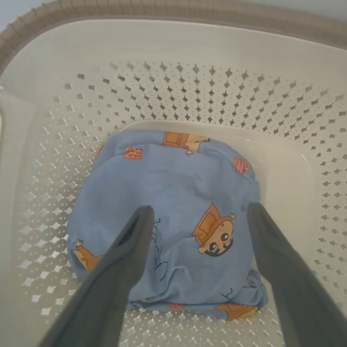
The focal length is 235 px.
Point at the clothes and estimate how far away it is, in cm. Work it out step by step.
Position in the image: (169, 188)
Edge pixels: (161, 310), (184, 133)
Size in pixels = √((184 − 161)² + (310 − 133)²) = 178 px
Physical size ≈ 15.1 cm
Distance from the camera = focal length × physical size / size in pixels = 235 × 15.1 / 178 = 19.9 cm
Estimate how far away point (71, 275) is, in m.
0.189
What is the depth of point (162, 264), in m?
0.189
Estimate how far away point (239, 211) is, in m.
0.205
